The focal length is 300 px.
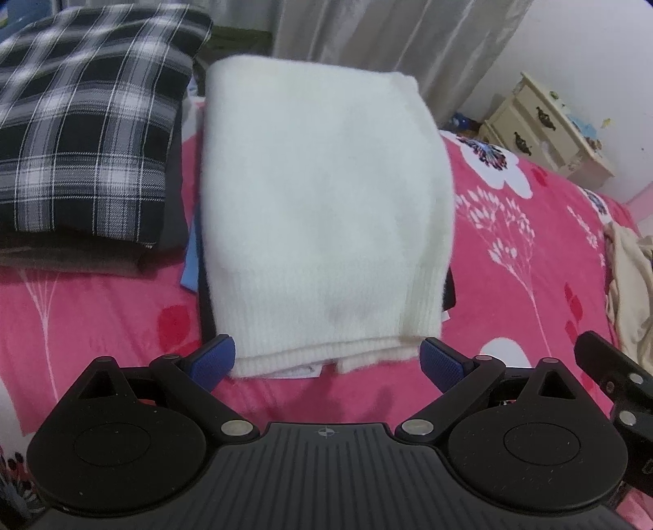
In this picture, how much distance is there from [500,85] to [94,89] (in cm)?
159.6

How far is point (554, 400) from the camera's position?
0.199 feet

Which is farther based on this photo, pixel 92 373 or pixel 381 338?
pixel 381 338

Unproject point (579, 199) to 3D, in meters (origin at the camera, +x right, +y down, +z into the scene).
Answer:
(0.627, -0.170, 0.551)

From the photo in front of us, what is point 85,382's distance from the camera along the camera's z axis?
2.71 inches

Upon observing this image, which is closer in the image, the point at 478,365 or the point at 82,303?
the point at 478,365

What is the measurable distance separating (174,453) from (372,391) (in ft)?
0.600

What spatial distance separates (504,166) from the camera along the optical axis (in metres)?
0.427

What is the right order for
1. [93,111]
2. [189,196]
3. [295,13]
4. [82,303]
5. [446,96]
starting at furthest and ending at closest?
[446,96]
[295,13]
[189,196]
[82,303]
[93,111]

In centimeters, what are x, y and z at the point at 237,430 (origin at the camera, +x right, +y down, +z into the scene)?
(-2.1, 3.8, 6.2)

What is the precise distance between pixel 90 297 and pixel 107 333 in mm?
33

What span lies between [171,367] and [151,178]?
128 mm

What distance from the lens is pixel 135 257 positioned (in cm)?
19.4

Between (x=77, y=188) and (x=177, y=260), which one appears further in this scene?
(x=177, y=260)

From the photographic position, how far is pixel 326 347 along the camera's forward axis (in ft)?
0.631

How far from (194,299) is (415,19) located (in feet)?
4.026

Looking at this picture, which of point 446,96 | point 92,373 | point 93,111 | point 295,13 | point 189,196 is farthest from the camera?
point 446,96

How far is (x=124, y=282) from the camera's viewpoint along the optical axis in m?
0.193

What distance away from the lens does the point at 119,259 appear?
0.185 meters

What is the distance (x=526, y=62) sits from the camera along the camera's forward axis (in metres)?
0.959

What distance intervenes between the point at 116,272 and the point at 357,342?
18.3 cm

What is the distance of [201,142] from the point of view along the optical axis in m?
0.269

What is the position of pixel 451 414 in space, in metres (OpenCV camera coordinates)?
(0.031, 0.036, 0.065)
